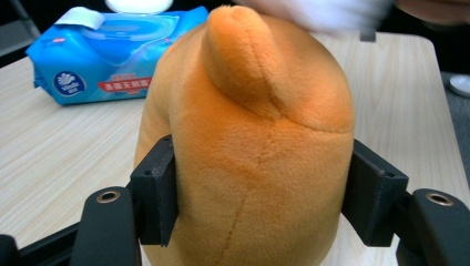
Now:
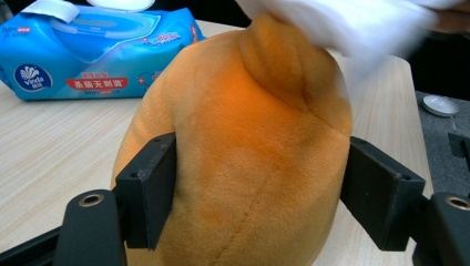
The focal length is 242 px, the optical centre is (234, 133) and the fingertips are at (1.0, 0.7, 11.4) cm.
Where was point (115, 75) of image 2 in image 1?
[142, 76]
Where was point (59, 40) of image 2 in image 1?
[90, 47]
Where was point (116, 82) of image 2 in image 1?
[143, 82]
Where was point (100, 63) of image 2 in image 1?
[128, 65]
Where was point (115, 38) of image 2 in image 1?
[140, 40]
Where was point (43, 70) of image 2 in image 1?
[78, 76]
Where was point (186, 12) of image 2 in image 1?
[203, 10]
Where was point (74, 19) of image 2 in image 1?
[101, 26]
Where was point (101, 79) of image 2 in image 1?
[129, 80]
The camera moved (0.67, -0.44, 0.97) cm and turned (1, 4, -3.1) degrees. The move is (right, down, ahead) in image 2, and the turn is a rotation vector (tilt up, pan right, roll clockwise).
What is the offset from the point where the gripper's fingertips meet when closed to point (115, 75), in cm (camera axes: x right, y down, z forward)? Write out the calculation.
Match in image 1: (142, 76)
Lens distortion: small
Corrected for the turn = (142, 76) rotated by (-1, -4, 3.1) degrees = (126, 73)
Parallax in x = 126 - 115 = 11 px
Pixels from centre = 126 - 234 = -108 px
Depth = (focal length * move right - pixels from centre * move ahead) / parallax = (242 * 0.67 - (-108) * 0.97) / 11 = (162.14 - (-104.76)) / 11 = 266.9 / 11 = 24.3 cm
Right of the camera ≈ -12.1 cm
Down from the camera ≈ -5.8 cm
Offset = (right, down, depth) - fingertips = (-12.1, -5.8, 24.3) - (1.0, 0.7, 11.4) = (-13.1, -6.5, 12.9) cm
Between the fingers? no
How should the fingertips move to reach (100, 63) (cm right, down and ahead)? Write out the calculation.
Match in image 1: (128, 65)
Lens distortion: small
Corrected for the turn = (128, 65) rotated by (-1, -4, 3.1) degrees = (112, 61)
Parallax in x = 112 - 100 = 12 px
Pixels from centre = 112 - 234 = -122 px
Depth = (focal length * move right - pixels from centre * move ahead) / parallax = (242 * 0.67 - (-122) * 0.97) / 12 = (162.14 - (-118.34)) / 12 = 280.48 / 12 = 23.4 cm
Right of the camera ≈ -13.2 cm
Down from the camera ≈ -6.8 cm
Offset = (right, down, depth) - fingertips = (-13.2, -6.8, 23.4) - (1.0, 0.7, 11.4) = (-14.2, -7.5, 12.0) cm
Between the fingers? no
